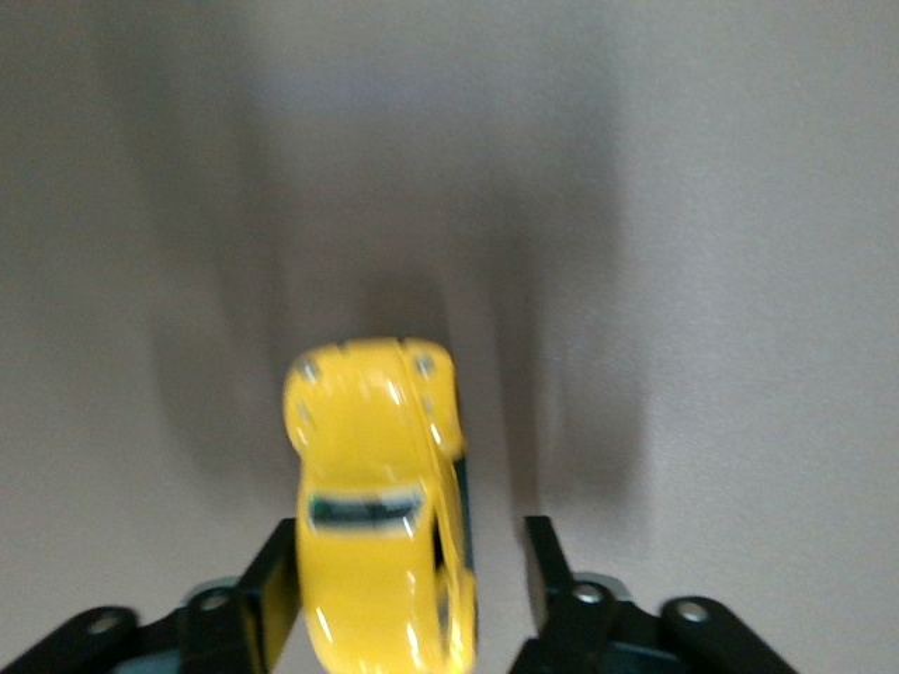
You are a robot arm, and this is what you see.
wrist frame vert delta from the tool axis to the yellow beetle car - Up by 4.7cm.
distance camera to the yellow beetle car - 13.3cm.
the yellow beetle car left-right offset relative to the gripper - Left by 1.0cm.
